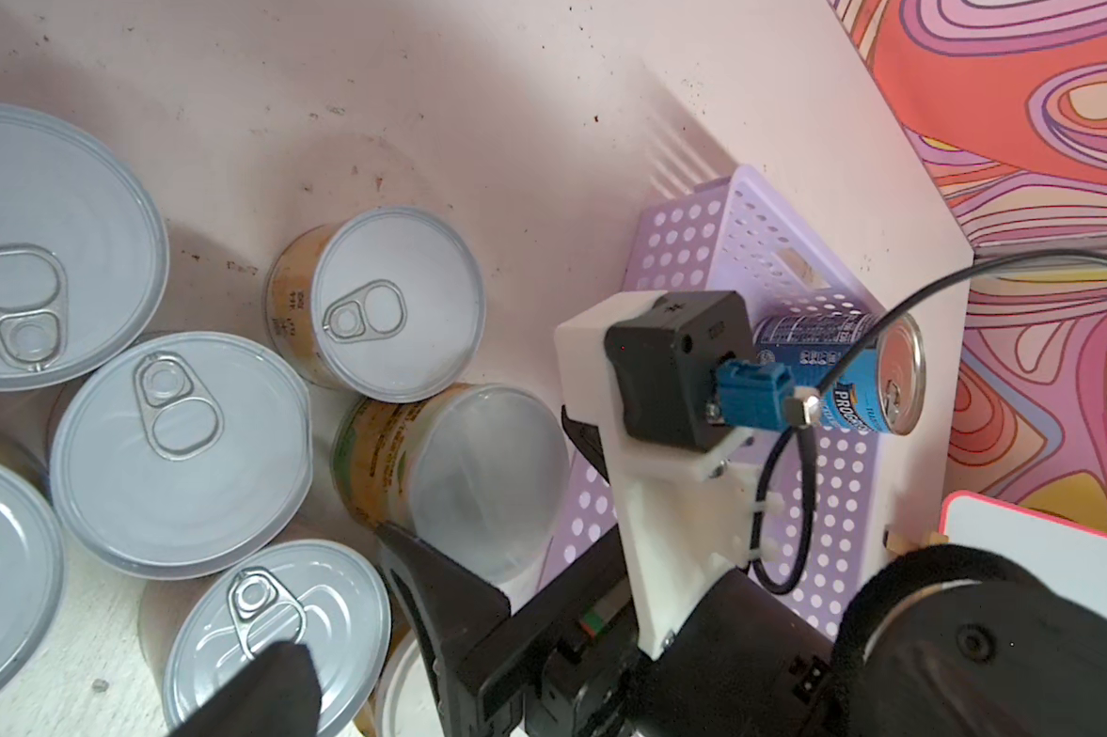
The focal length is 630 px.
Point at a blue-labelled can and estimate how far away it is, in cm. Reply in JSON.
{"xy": [873, 399], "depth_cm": 44.5}
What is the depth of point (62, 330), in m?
0.18
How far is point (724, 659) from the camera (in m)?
0.19
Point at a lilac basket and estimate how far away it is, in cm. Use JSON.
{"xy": [741, 251], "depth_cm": 46.5}
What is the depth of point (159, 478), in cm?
19.8
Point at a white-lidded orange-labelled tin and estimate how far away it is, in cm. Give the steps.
Position in the image: (378, 302)
Edges: (355, 217), (396, 401)
Span in the image = √((396 - 355)² + (401 - 217)²) = 189 px
Actual span ≈ 7.0 cm
Distance = focal length · actual span / span in the image = 630 · 7.0 / 189 = 23.3 cm
